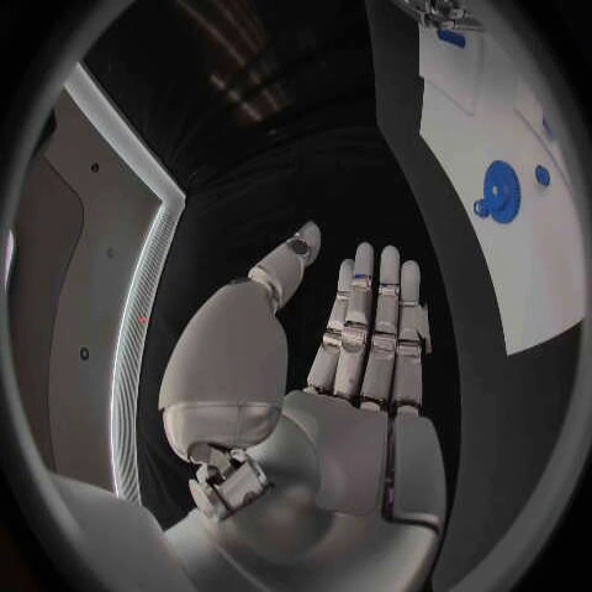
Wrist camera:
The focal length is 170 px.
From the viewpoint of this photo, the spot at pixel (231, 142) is 3.8 feet away.
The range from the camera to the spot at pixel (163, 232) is 4.2 feet.
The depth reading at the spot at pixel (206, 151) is 3.8 feet.
